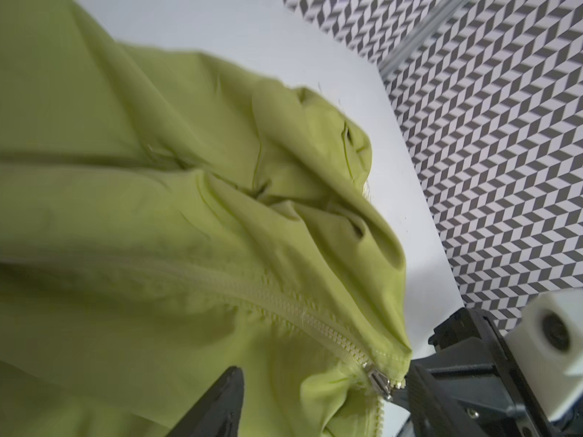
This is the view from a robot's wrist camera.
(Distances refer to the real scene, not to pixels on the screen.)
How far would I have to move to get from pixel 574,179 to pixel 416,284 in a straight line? about 15.1 in
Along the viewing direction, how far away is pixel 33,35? about 7.2 in
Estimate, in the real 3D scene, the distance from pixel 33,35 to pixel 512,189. about 29.7 in
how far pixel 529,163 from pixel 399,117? about 13.3 in
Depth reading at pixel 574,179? about 17.5 in
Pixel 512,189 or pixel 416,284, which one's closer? pixel 416,284
